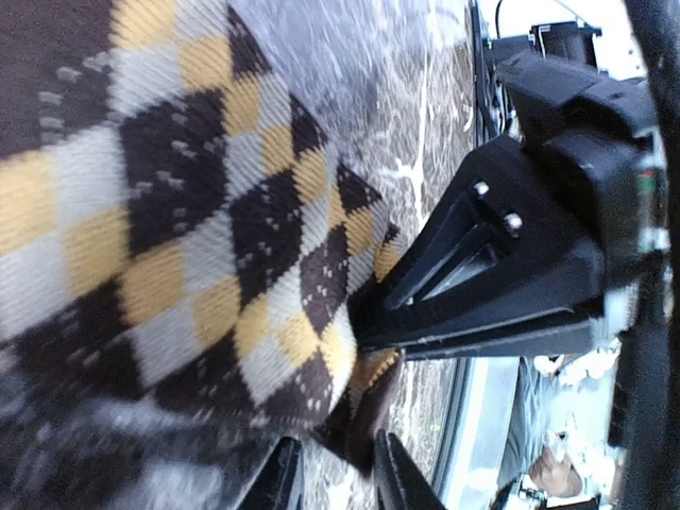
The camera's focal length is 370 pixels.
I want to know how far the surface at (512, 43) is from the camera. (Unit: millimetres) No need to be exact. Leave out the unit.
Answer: 335
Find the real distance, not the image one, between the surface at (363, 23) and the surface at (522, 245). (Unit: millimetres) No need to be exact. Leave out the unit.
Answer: 123
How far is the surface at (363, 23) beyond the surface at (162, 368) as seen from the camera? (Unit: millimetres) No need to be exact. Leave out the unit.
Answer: 77
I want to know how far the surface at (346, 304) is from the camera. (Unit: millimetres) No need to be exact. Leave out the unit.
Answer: 114
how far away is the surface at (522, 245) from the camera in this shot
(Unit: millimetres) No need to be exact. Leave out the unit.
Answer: 85
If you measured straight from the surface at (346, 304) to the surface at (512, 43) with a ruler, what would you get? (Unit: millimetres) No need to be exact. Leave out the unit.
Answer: 398
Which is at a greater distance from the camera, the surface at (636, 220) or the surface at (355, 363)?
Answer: surface at (355, 363)
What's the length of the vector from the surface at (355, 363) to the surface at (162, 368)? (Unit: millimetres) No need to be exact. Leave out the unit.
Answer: 67
